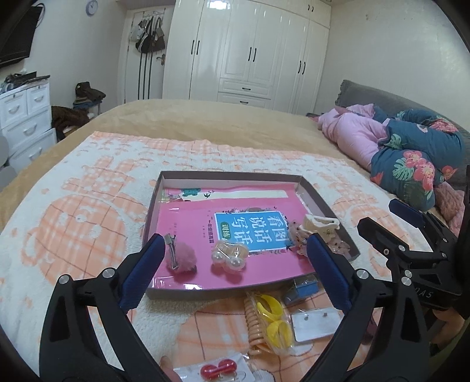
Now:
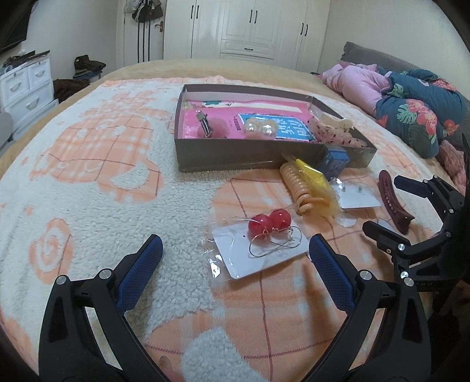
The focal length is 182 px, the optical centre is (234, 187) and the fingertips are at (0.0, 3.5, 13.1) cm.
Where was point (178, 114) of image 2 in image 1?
[149, 222]
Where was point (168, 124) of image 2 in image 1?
[141, 229]
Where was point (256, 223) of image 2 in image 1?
[205, 372]
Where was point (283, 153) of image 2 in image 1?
[247, 291]
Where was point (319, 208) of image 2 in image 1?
[267, 353]
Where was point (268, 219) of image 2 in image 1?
[216, 369]
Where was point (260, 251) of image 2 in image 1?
out of view
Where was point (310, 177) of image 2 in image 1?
[266, 323]
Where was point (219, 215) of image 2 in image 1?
[181, 353]
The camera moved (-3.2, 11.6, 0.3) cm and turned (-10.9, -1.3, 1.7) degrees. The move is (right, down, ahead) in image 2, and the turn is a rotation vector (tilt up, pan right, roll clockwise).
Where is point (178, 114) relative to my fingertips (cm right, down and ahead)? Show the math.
Match in image 1: (149, 222)
Lens distortion: too large to triangulate
Estimated depth ≈ 21.3 cm
Right of the camera ≈ -7.3 cm
Down from the camera ≈ -9.4 cm
Offset = (right, down, depth) − fingertips = (-7.3, -9.4, 21.3) − (0.0, 3.5, 13.1) = (-7.3, -12.9, 8.2) cm
Would the fingertips close on that exact spot? no
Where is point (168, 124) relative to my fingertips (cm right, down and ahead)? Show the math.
Match in image 1: (141, 229)
Lens distortion: too large to triangulate
Estimated depth ≈ 25.2 cm
Right of the camera ≈ -10.1 cm
Down from the camera ≈ -9.6 cm
Offset = (right, down, depth) − fingertips = (-10.1, -9.6, 25.2) − (0.0, 3.5, 13.1) = (-10.1, -13.1, 12.1) cm
Would the fingertips close on that exact spot? no
